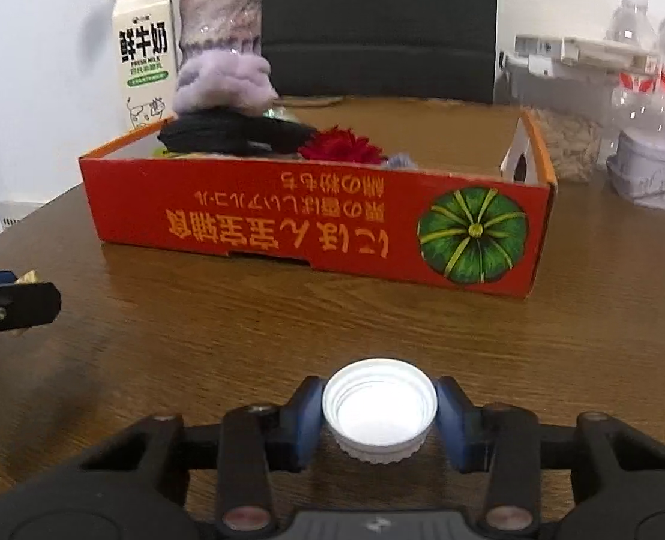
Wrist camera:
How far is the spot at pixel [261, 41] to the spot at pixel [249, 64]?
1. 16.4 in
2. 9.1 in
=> 2
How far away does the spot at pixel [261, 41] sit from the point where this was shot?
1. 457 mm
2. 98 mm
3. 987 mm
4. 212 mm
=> 1
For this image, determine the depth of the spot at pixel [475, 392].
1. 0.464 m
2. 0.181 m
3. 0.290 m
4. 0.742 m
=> 2
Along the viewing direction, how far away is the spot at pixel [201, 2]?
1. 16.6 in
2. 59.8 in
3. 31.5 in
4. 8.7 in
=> 1
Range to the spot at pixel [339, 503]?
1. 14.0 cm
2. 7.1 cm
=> 1
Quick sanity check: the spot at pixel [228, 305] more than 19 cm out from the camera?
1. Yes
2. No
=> 1
